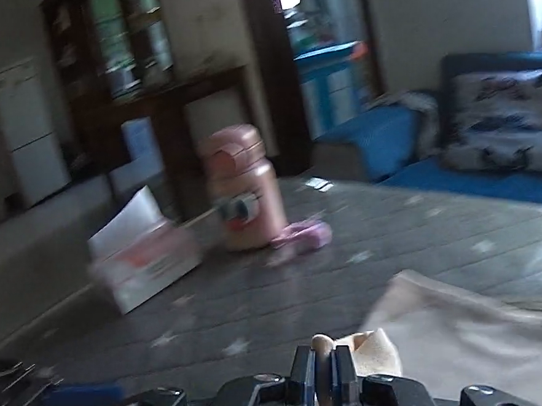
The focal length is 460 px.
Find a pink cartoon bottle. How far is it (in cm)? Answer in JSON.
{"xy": [243, 188], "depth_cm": 55.3}
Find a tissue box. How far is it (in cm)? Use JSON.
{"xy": [141, 252], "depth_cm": 51.9}
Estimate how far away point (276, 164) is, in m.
2.972
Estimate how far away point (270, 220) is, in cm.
58.4
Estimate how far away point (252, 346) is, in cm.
41.1
